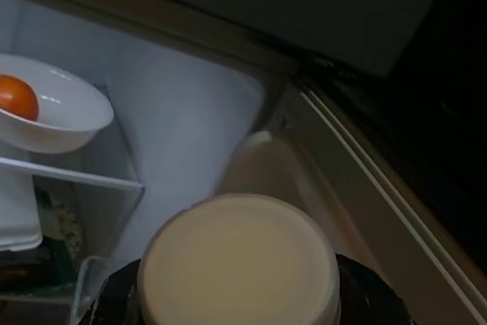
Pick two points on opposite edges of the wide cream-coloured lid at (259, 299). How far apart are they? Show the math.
Real span ≈ 3.3 cm
Opposite edges: (140, 299), (337, 299)
Span in the image = 337 - 140 = 197 px
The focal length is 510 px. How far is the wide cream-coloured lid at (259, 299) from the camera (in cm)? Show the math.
Depth = focal length · real span / span in the image = 510 · 3.3 / 197 = 8.5 cm
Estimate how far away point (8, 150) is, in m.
0.560
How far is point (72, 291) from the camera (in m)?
0.641
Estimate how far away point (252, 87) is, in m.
0.425
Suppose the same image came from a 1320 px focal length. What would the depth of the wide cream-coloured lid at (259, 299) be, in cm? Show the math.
Depth = focal length · real span / span in the image = 1320 · 3.3 / 197 = 22.1 cm
